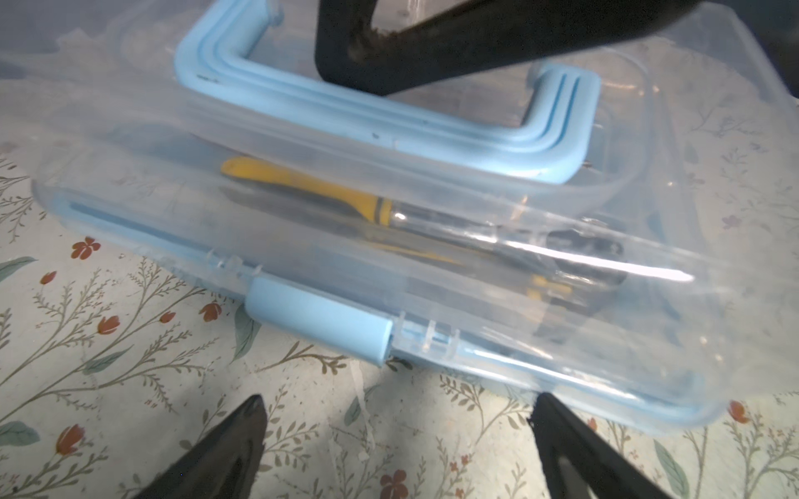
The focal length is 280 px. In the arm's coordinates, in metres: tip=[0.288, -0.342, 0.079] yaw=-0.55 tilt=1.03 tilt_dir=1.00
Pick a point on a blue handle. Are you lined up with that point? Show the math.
Blue handle: pixel (432, 137)
Where the gripper would land if it went straight down: (392, 422)
Error right in the image ≈ 0.008 m
Error up in the image ≈ 0.062 m
Image right, in the arm's axes = (cos(yaw), sin(yaw)) = (cos(-0.55), sin(-0.55)) = (0.853, -0.523)
Image up, in the arm's axes = (-sin(yaw), cos(yaw)) = (0.523, 0.853)
Move = error right * image right + error up * image up = 0.008 * (0.853, -0.523) + 0.062 * (0.523, 0.853) = (0.039, 0.049) m
Target = tip + move = (0.288, -0.342) + (0.039, 0.049) = (0.327, -0.293) m
Distance to move = sqrt(0.039^2 + 0.049^2) = 0.063 m
Lined up (within 0.02 m)? 0.063 >= 0.02, so no
